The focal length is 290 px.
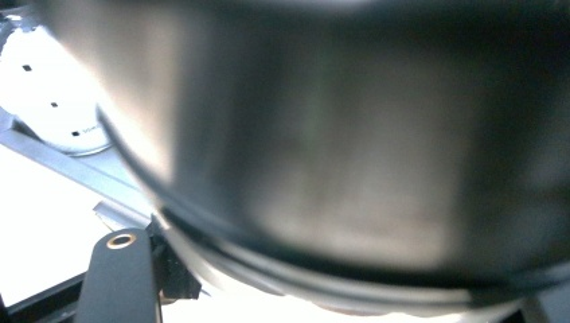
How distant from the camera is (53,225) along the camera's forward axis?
0.290 meters

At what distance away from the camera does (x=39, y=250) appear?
27.4 cm

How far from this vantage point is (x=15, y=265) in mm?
264

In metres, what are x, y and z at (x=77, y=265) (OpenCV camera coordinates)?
(-0.193, 0.097, 0.270)

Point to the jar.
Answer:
(348, 155)

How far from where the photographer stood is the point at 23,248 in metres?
0.274

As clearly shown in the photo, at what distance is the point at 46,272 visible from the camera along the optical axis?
0.864 ft

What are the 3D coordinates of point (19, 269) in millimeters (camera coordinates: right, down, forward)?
(-239, 98, 262)

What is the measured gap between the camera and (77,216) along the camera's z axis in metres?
0.299

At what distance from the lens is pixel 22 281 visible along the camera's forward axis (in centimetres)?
25.7

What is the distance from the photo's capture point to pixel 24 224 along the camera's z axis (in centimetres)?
28.9
